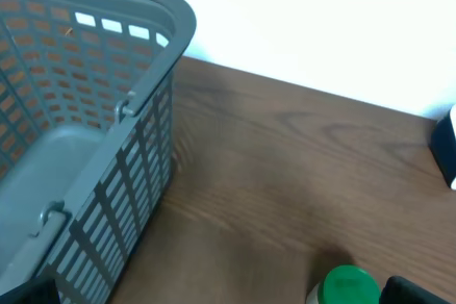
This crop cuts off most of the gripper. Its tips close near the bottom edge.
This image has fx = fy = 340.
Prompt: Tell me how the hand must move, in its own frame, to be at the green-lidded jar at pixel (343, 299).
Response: 0.139 m right, 0.215 m down, 0.204 m forward.

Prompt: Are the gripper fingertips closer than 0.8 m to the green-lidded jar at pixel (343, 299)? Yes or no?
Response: Yes.

